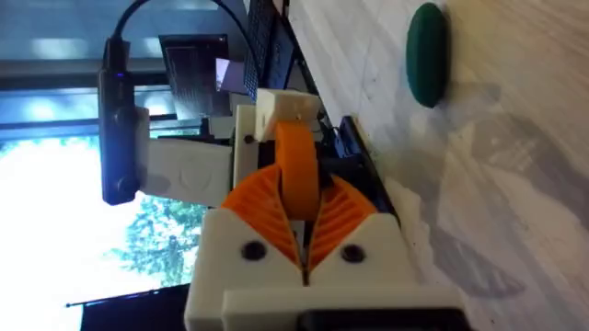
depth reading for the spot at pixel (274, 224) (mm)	158
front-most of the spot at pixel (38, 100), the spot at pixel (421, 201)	spot at pixel (421, 201)
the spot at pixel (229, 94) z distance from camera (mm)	2104
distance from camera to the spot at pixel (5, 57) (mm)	2615
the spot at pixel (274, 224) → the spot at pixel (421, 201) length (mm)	247
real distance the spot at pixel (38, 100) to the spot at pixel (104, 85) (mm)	3316
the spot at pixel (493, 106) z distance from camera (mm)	255
